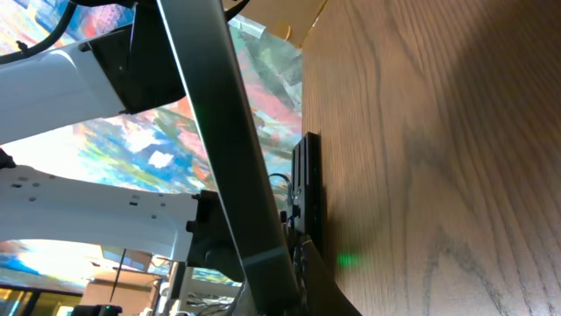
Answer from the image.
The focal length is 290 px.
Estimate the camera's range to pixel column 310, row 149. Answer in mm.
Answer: Pixel column 310, row 149 sits about 469 millimetres away.
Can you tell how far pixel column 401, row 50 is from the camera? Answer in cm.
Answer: Approximately 34.1 centimetres.
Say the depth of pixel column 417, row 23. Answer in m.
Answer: 0.327 metres from the camera.
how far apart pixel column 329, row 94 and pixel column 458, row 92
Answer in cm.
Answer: That's roughly 26.6 centimetres.
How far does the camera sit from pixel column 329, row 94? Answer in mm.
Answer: About 500 millimetres.
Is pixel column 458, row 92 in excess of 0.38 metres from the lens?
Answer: no
